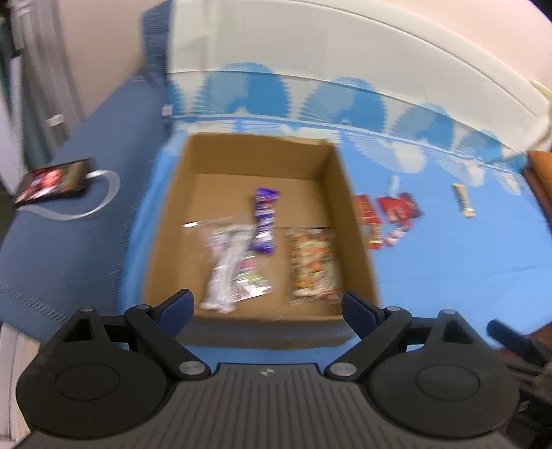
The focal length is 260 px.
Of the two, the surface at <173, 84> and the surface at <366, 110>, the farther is the surface at <366, 110>.
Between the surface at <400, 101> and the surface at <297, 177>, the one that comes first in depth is the surface at <297, 177>.
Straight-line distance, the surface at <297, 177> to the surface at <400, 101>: 44 centimeters.
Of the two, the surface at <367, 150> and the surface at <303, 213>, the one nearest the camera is the surface at <303, 213>.
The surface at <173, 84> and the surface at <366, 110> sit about 55 centimeters from each other.
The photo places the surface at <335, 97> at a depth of 63 centimeters.
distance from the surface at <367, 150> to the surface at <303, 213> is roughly 34 centimeters
